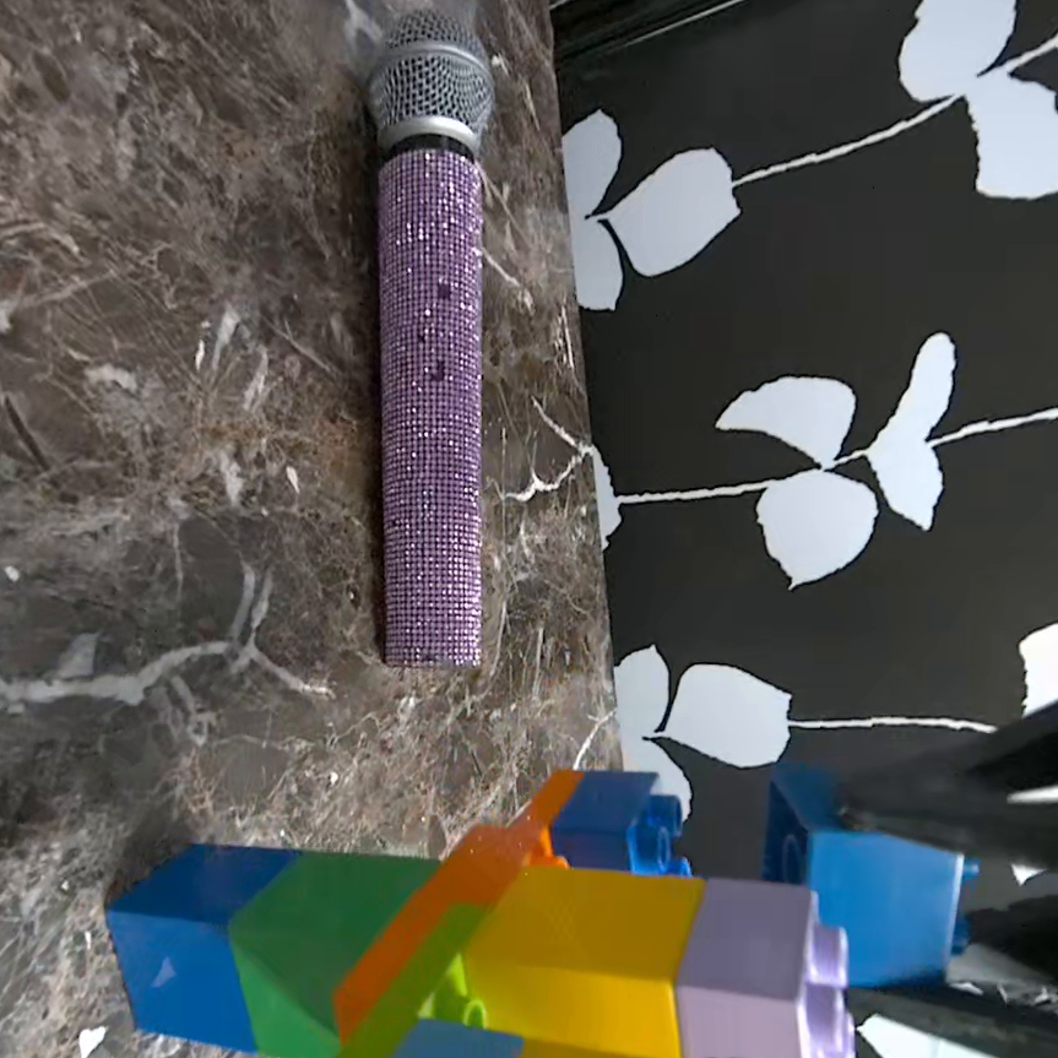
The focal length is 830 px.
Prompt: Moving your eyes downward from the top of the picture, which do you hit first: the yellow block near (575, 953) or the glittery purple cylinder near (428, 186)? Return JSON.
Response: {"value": "the glittery purple cylinder"}

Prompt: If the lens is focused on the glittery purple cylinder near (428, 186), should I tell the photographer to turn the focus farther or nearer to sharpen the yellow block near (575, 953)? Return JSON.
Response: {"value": "nearer"}

